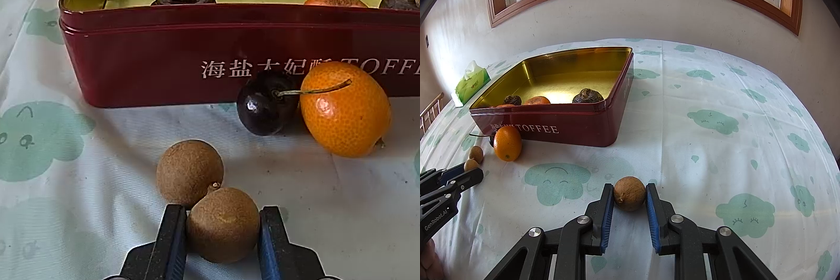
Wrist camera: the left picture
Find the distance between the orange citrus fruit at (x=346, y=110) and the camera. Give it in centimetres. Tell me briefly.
Somewhere near 13 centimeters.
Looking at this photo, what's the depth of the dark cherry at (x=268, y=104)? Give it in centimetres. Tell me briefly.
14 centimeters or so.
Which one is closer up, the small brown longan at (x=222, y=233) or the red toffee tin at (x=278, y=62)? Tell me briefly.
The small brown longan, it seems.
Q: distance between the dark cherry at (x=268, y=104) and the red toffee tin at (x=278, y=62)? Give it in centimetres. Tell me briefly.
Roughly 2 centimeters.
